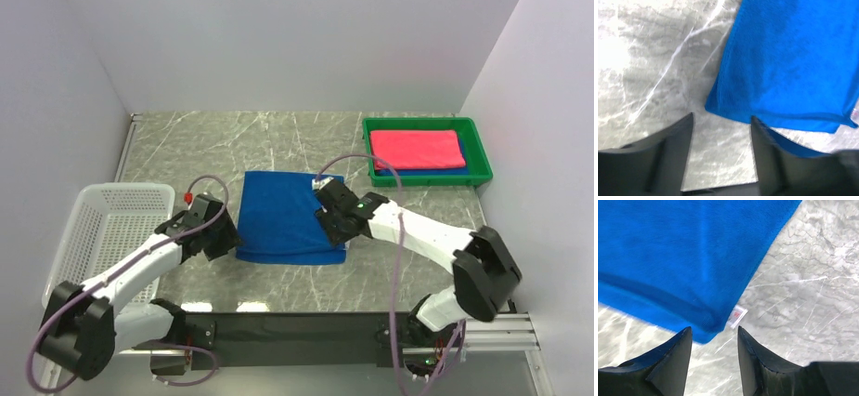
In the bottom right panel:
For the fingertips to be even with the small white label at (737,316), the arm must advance 4.9 centimetres.
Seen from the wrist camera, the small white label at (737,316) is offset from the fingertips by 2.5 centimetres right.
